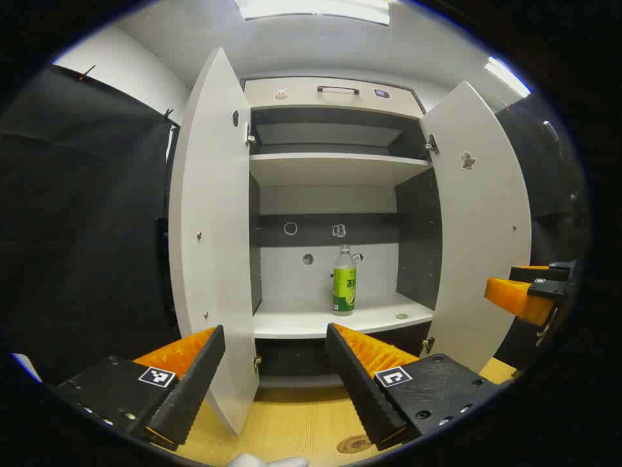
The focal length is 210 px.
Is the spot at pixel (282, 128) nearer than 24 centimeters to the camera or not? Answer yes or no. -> no
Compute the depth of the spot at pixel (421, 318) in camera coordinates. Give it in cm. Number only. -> 43.3
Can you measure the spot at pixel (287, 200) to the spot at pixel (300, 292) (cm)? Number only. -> 34.8
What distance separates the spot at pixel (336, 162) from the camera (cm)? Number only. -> 48.0
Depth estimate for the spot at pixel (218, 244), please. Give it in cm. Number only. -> 23.3
